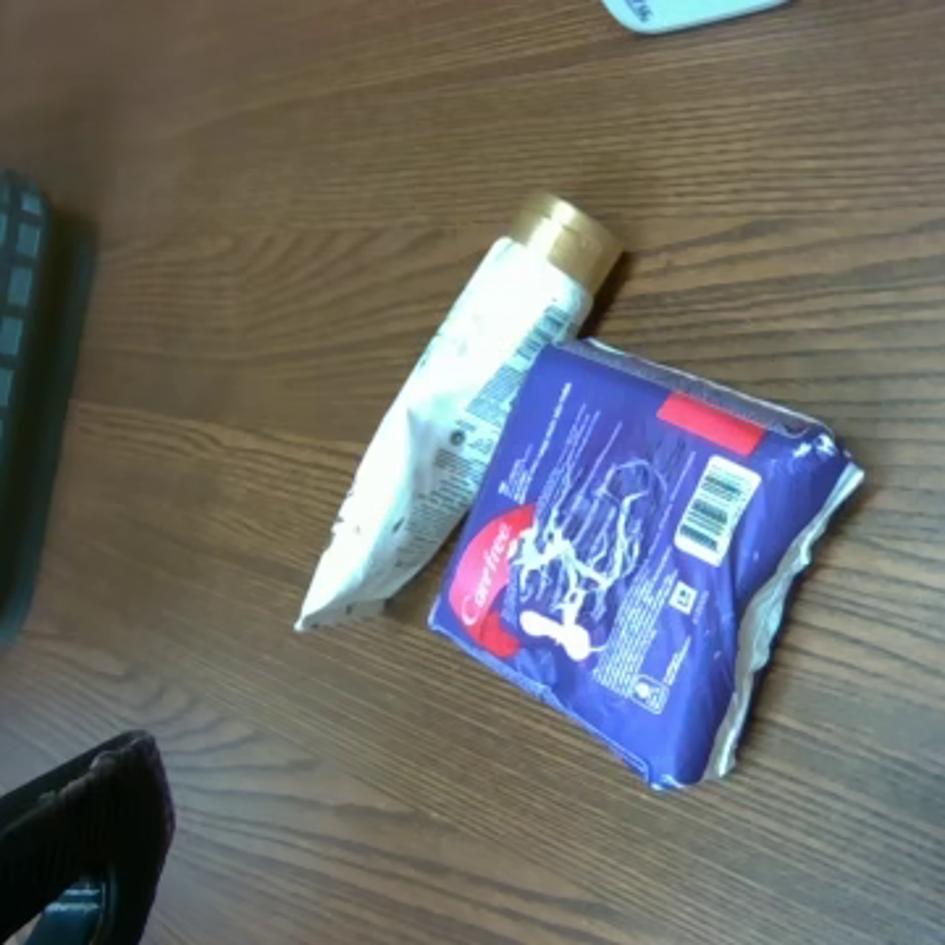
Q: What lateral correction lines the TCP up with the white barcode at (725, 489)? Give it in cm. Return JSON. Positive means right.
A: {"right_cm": 4.8}
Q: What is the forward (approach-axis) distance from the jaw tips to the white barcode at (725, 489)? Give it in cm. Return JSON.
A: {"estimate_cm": 17.9}
